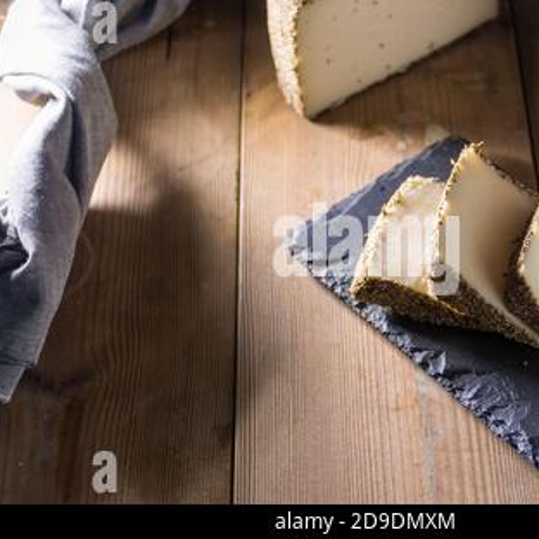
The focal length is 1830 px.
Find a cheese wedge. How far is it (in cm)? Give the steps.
Location: (481, 242)
Endpoints: (475, 145), (486, 327)
Span in pixels = sqrt((486 - 475)^2 + (327 - 145)^2) = 182 px
Real span: about 8.7 cm
Distance = focal length * real span / span in pixels = 1830 * 8.7 / 182 = 87.5 cm
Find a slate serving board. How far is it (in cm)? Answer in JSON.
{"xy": [513, 370], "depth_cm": 87.3}
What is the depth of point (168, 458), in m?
0.855
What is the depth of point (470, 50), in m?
1.037
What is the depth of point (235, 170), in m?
0.979
